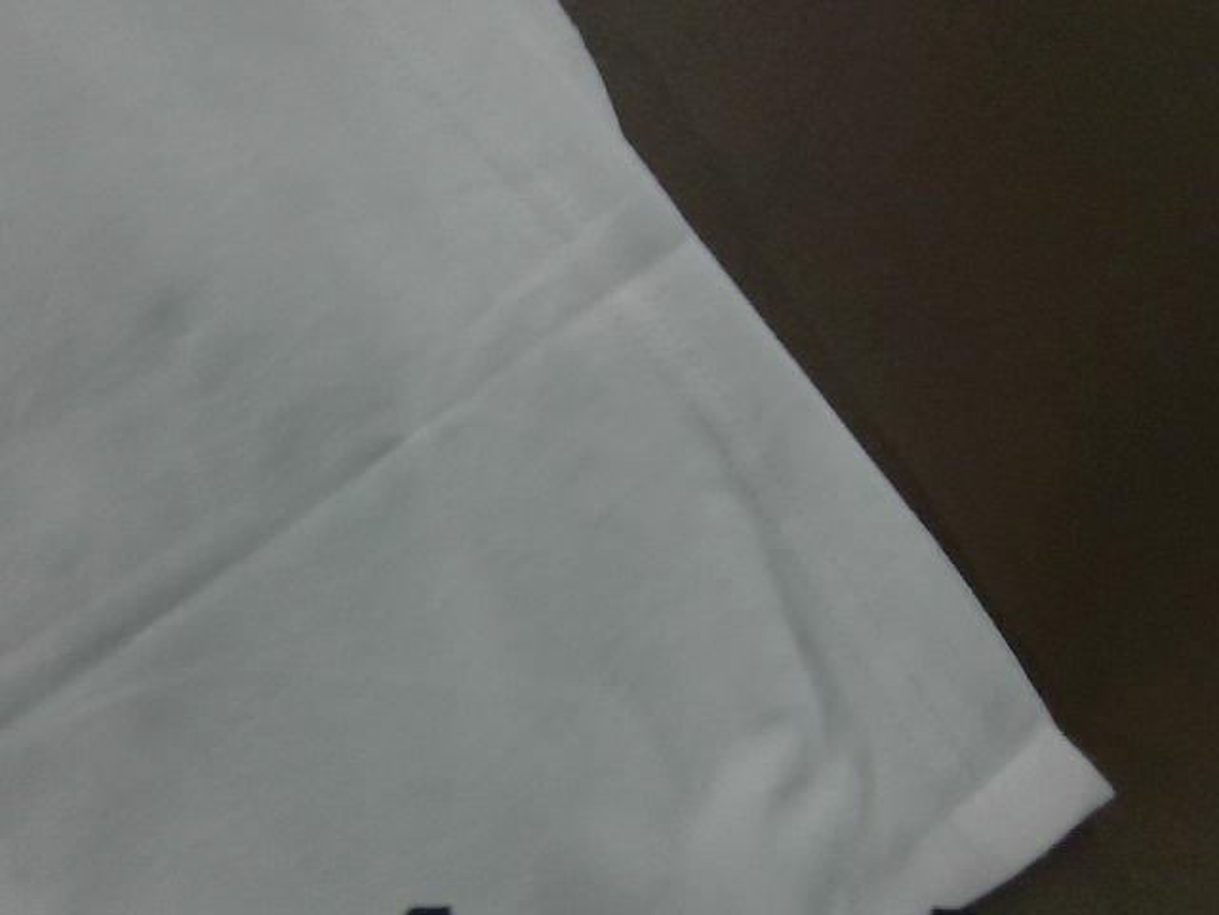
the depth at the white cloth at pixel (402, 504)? 158 mm
